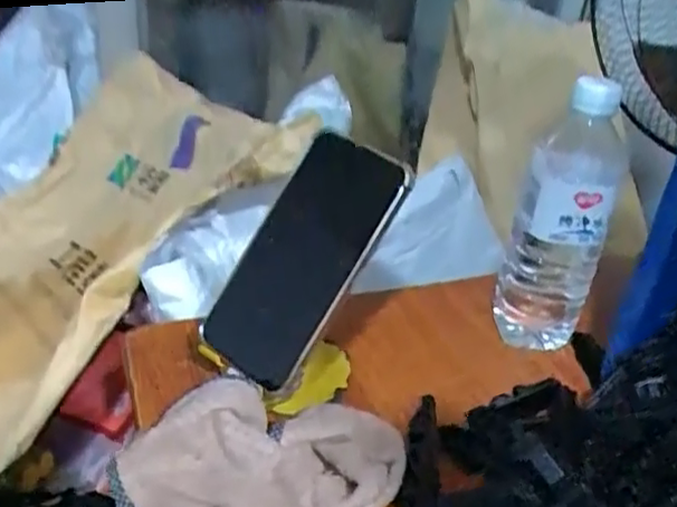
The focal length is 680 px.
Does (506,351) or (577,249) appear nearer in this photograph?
(577,249)

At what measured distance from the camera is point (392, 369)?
529mm

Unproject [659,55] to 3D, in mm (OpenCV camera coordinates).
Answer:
(346, -213, 734)

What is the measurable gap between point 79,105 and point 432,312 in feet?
2.499

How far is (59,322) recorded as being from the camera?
839mm

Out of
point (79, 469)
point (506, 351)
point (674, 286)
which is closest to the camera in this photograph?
point (674, 286)

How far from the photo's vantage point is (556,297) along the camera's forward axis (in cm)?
53.9

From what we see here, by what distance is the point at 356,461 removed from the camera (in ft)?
1.305

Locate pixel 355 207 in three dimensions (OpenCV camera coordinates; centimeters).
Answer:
(1.1, -3.0, 44.5)

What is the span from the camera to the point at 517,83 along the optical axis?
3.699 feet

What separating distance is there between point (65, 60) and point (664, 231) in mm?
973

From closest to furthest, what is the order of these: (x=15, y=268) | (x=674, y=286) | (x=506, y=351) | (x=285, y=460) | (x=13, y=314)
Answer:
(x=285, y=460) < (x=674, y=286) < (x=506, y=351) < (x=13, y=314) < (x=15, y=268)

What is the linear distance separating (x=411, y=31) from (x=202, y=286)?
3.994 ft

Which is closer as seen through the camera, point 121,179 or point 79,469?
point 79,469

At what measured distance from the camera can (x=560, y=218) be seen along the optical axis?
494 millimetres

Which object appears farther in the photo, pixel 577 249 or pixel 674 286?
pixel 577 249

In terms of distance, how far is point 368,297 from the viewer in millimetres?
599

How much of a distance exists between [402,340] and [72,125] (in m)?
0.799

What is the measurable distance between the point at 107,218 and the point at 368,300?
553 mm

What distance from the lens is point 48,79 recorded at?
111.0 cm

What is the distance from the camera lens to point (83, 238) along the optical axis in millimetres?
1040

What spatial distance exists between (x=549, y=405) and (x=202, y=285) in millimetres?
312

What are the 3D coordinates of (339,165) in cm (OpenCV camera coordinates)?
(0.0, -5.5, 43.1)
